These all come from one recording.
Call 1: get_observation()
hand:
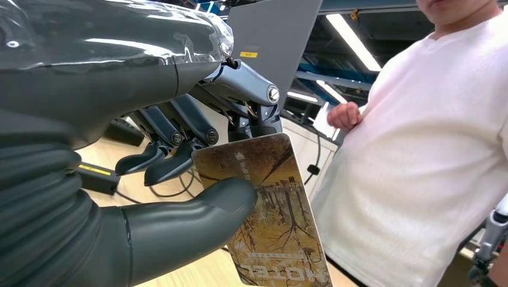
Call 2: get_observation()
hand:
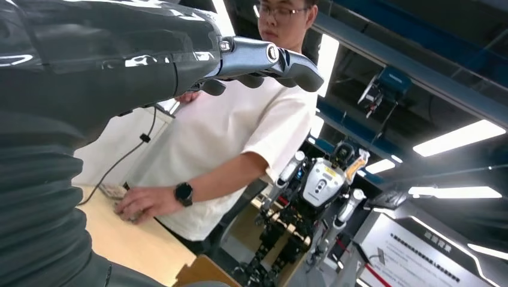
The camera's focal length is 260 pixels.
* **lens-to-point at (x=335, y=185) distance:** 82 inches.
